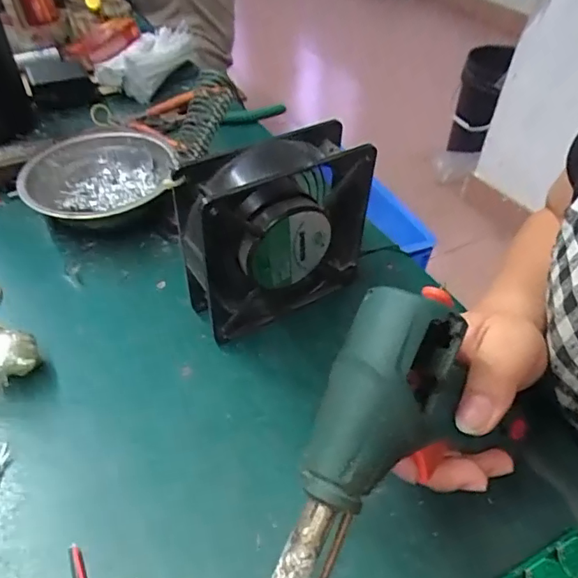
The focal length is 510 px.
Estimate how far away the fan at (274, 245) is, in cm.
33.1
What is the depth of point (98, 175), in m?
0.413
